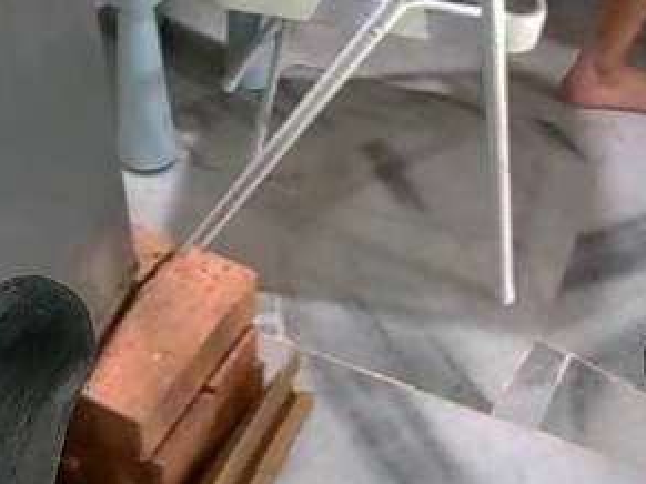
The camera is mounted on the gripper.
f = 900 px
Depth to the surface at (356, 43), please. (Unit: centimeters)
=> roughly 88.9 cm
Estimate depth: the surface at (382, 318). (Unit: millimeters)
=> roughly 1117 mm
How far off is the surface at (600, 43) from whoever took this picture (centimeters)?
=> roughly 144.1 cm
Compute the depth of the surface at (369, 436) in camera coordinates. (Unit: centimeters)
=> roughly 99.5 cm
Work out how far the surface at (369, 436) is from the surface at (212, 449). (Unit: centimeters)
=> roughly 18.4 cm
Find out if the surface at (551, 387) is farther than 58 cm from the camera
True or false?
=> true
